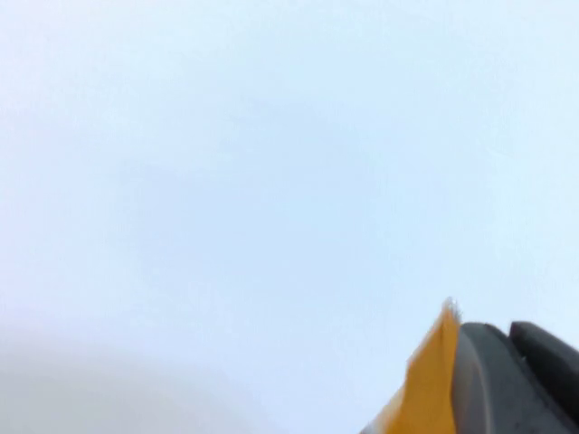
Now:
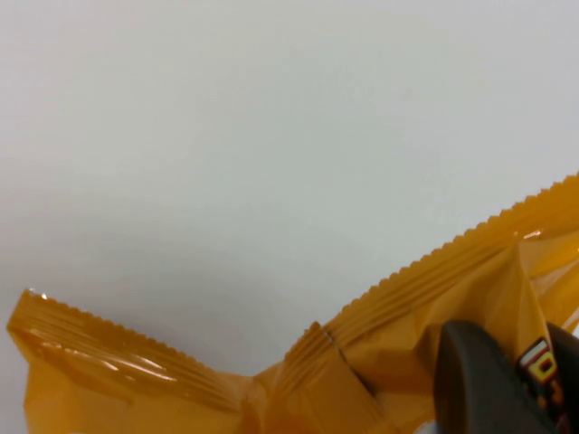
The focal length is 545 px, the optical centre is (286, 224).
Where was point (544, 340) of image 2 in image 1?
on the gripper
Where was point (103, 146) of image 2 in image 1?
out of view
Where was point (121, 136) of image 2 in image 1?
out of view
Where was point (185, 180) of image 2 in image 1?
out of view
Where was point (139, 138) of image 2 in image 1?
out of view
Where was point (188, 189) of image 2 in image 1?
out of view
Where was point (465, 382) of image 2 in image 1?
on the gripper
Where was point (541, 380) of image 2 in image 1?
on the gripper
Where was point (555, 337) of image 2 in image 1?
on the gripper
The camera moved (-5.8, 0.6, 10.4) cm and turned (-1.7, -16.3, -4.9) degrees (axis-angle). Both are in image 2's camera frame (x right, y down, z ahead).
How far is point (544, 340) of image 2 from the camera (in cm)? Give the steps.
In image 1: it moves with the camera, so can't triangulate
Depth by eye ≈ 10.0 cm
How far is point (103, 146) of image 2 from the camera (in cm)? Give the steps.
In image 1: out of view, so can't triangulate
Depth by eye ≈ 28.0 cm
